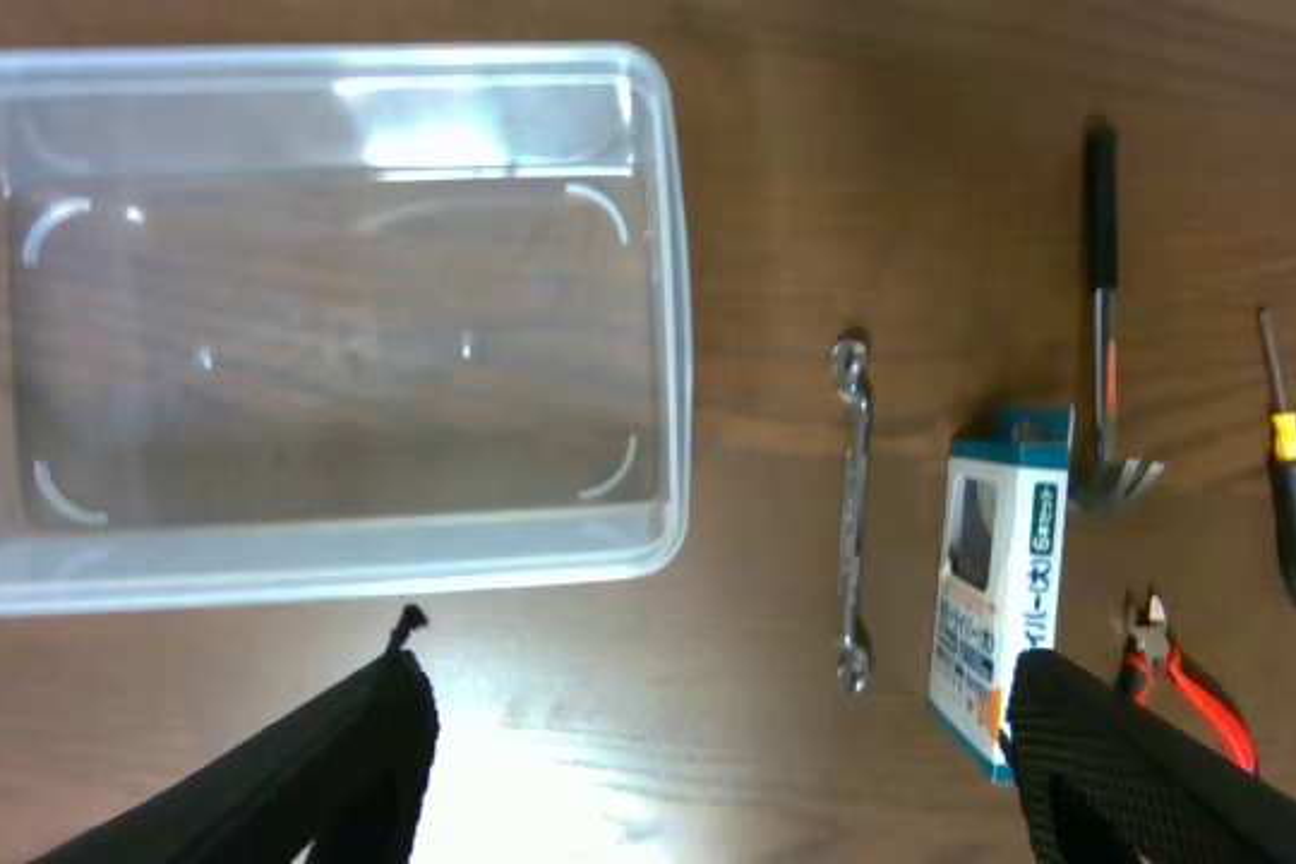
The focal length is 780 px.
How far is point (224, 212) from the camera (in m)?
0.356
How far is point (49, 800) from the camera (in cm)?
35.4
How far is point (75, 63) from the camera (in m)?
0.262
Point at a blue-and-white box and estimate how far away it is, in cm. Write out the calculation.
Position in the image: (1006, 469)
Edges: (982, 765), (1014, 411)
Size in the image = sqrt((1014 - 982)^2 + (765 - 411)^2) = 355 px
Real size: about 15.3 cm
Distance from the camera = focal length * real size / size in the image = 780 * 15.3 / 355 = 33.6 cm
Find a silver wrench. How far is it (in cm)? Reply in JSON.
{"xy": [848, 361], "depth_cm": 36.9}
